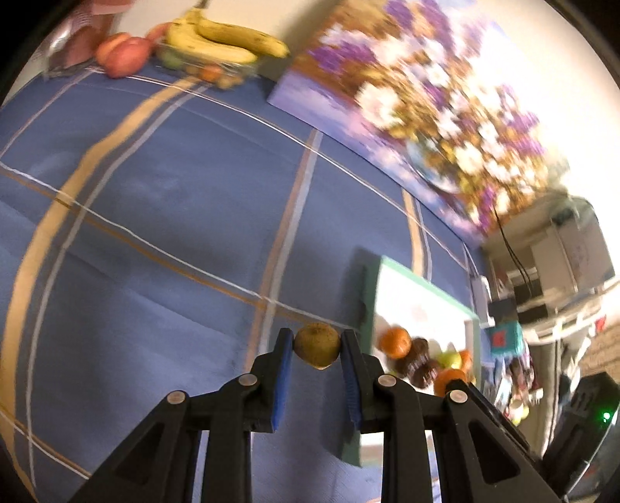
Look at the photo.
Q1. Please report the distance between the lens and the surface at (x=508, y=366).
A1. ~460 mm.

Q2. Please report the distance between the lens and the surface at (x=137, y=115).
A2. ~176 mm.

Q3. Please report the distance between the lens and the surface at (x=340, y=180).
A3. ~314 mm.

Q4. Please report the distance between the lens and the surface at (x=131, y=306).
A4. ~139 mm.

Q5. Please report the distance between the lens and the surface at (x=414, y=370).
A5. ~241 mm.

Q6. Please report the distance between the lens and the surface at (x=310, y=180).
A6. ~280 mm.

